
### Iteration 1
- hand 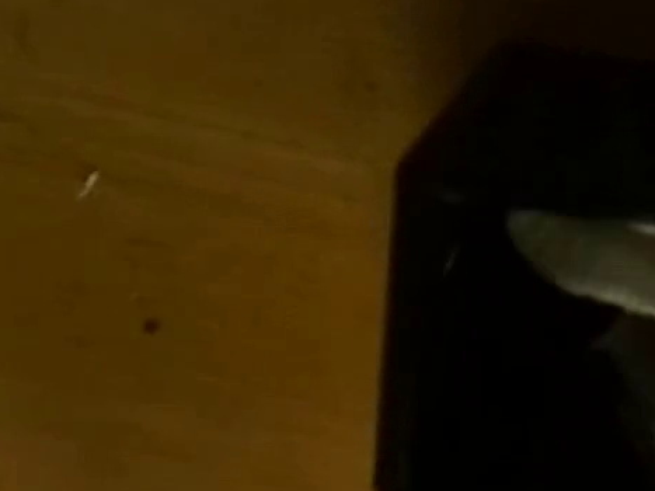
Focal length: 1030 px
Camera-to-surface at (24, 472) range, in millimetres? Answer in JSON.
{"estimate_mm": 331}
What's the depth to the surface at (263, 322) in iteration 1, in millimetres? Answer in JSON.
{"estimate_mm": 294}

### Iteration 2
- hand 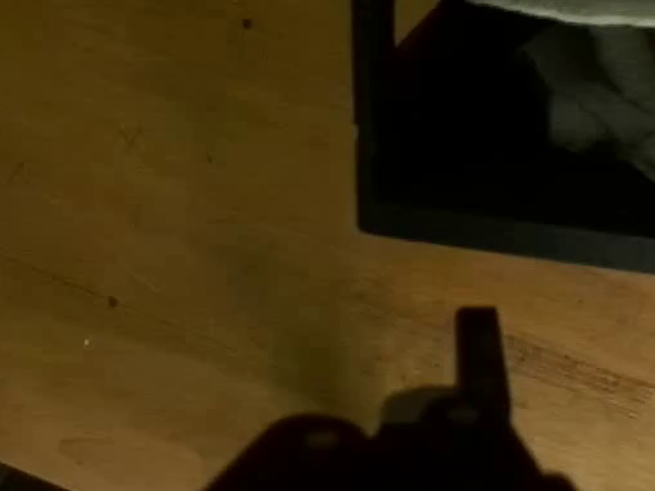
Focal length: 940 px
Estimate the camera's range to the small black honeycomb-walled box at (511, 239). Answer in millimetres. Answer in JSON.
{"estimate_mm": 231}
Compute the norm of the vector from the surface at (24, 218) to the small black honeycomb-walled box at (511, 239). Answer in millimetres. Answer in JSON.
{"estimate_mm": 314}
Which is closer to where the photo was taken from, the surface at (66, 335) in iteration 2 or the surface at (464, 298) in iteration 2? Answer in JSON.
{"estimate": "surface at (464, 298) in iteration 2"}
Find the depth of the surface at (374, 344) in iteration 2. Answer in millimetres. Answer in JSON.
{"estimate_mm": 439}
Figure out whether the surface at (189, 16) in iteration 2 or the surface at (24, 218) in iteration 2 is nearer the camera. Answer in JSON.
{"estimate": "surface at (189, 16) in iteration 2"}
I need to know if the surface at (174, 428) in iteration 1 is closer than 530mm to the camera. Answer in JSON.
{"estimate": true}
